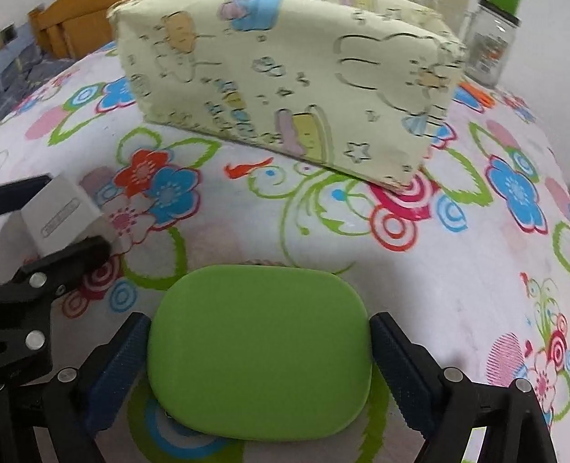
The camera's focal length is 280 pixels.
[request] What's the as-the-crow-flies distance from the flat green case near column 258, row 351 to the charger near column 56, row 213?
[reply] 11.6 centimetres
[request] Along the viewing direction, how far away is pixel column 399, row 427?
[reply] 9.2 centimetres
[request] Please give distance of pixel column 399, row 427 from pixel column 154, row 398.
[reply] 10.5 centimetres
[request] Estimate depth: the flat green case near column 258, row 351.
[reply] 9.8 centimetres
